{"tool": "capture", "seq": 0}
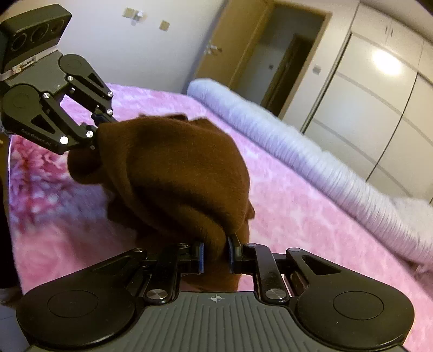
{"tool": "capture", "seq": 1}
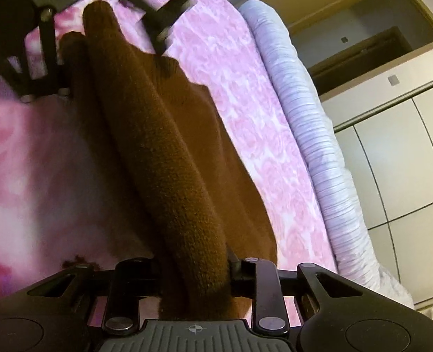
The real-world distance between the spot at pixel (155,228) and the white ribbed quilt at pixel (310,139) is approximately 0.75 metres.
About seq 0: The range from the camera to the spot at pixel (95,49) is 1.11 metres.
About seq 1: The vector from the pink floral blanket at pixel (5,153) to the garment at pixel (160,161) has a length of 0.10 metres.
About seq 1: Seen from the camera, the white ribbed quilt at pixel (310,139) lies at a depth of 0.77 metres.
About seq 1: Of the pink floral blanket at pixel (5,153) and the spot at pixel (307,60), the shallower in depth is the pink floral blanket at pixel (5,153).
